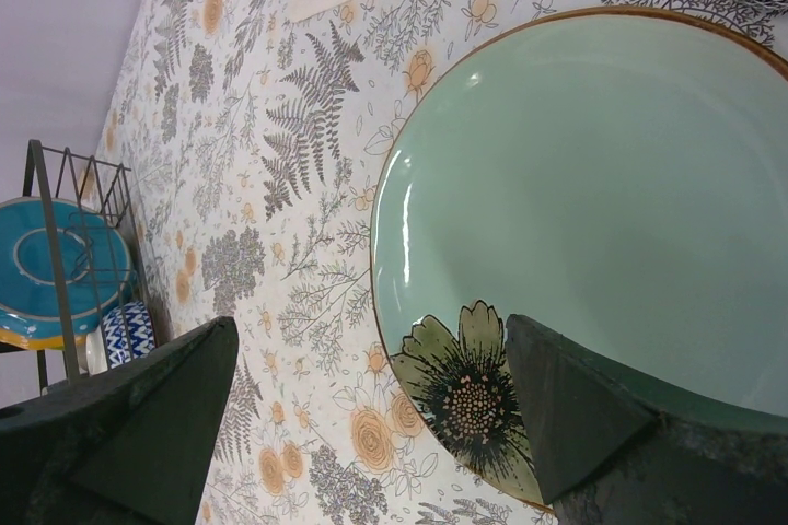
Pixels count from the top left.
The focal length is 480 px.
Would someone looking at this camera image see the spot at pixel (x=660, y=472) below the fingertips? Yes
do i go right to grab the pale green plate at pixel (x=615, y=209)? Yes
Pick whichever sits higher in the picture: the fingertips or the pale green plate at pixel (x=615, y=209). The pale green plate at pixel (x=615, y=209)
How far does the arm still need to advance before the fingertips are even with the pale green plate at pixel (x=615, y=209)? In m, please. 0.058m
